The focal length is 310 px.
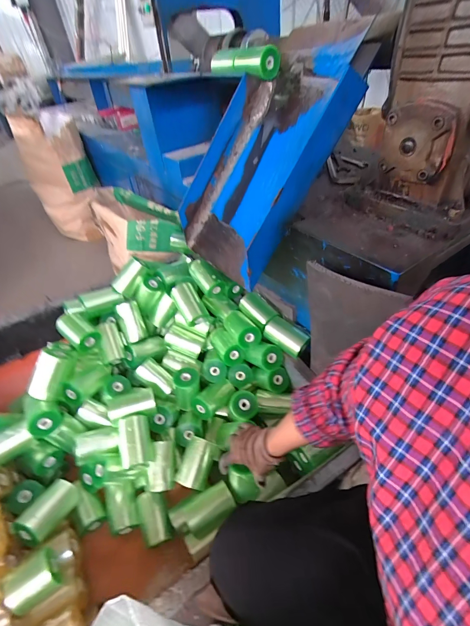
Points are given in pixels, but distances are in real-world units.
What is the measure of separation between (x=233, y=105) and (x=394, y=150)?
418 mm

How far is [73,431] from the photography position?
2.453ft

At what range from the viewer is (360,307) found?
52.2cm

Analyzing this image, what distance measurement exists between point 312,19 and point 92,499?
2.17 metres

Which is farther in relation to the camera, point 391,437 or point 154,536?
point 154,536

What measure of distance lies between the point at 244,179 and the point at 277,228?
23.0 centimetres

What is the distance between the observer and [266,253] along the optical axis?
68.0cm

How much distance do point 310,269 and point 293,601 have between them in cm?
48.1

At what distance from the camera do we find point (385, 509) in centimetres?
22.9

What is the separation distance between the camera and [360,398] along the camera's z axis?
0.25 metres

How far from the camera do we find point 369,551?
34.0 centimetres

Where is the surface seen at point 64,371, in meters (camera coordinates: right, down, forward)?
(-0.409, 0.141, 0.743)

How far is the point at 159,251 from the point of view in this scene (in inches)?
42.69

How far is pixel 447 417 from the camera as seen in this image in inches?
8.14

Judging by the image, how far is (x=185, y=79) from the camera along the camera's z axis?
2.906 feet

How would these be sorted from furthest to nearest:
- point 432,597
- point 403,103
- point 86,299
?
point 86,299, point 403,103, point 432,597

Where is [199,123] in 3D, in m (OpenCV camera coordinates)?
(-0.125, -0.663, 1.078)

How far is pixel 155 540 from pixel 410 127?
0.94m

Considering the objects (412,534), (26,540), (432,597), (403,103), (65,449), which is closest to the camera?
(432,597)

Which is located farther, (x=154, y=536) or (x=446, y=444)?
(x=154, y=536)

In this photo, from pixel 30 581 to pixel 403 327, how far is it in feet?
2.32

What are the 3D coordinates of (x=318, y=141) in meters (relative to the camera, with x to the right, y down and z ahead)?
(0.161, -0.333, 0.598)
